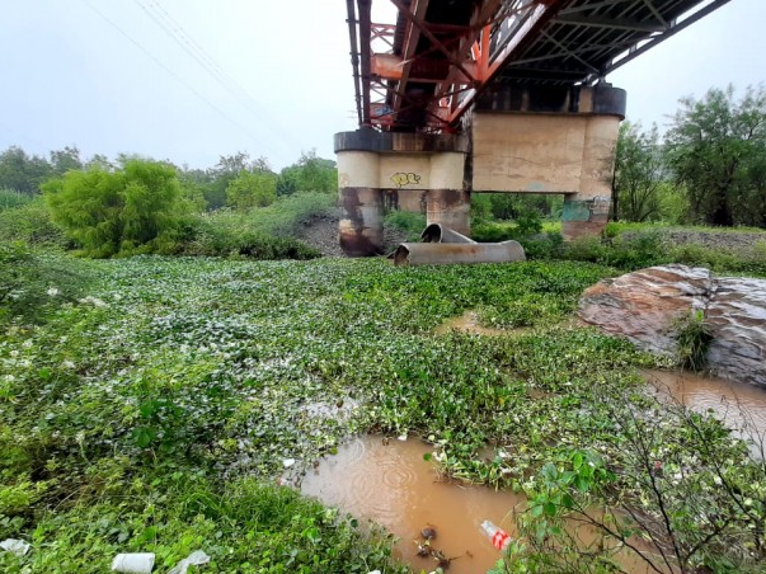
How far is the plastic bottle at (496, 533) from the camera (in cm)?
255.1
